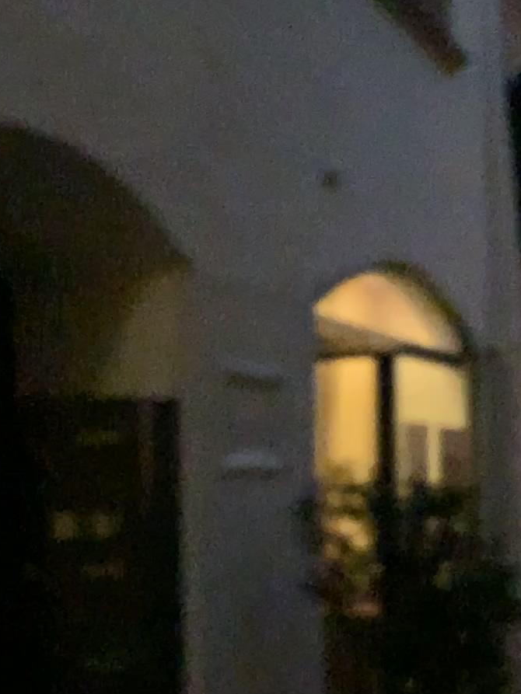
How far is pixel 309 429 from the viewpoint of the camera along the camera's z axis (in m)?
4.71

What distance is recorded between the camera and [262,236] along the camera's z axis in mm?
4627

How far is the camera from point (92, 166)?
146 inches

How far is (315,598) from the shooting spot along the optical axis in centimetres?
462

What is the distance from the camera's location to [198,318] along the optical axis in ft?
14.0

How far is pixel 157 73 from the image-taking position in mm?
3989

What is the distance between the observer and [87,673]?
4.04m

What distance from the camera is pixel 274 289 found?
4.67m

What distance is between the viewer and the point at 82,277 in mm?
4315
